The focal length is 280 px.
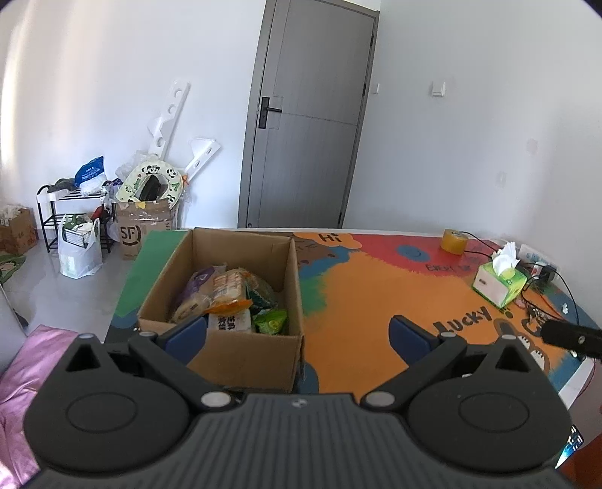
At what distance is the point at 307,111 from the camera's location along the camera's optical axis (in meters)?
1.874

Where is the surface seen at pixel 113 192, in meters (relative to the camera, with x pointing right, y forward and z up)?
(-1.164, 1.456, 0.374)

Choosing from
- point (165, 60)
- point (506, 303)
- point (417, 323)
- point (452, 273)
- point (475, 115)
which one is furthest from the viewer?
point (165, 60)

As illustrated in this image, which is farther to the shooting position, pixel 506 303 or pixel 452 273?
pixel 452 273

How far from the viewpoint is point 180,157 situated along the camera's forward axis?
69.68 inches

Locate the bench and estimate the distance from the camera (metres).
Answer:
(376, 286), 0.523 metres

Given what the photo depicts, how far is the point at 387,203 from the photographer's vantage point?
1737 mm

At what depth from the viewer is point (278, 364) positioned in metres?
0.248

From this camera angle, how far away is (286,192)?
2136 mm

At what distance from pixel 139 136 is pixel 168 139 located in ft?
0.757

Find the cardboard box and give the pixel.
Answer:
[245, 357]

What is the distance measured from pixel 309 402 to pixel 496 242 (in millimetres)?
1165

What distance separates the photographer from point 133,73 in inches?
54.13

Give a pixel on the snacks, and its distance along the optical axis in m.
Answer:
[230,297], 0.284 m

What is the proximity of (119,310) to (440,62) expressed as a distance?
67.46 inches

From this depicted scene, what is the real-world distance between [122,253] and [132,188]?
49.2 centimetres

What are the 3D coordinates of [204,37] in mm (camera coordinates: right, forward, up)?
(-641, 1405, 1451)

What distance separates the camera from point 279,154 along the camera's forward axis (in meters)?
1.976

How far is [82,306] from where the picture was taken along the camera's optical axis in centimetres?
123.5

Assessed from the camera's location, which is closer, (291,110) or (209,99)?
(209,99)
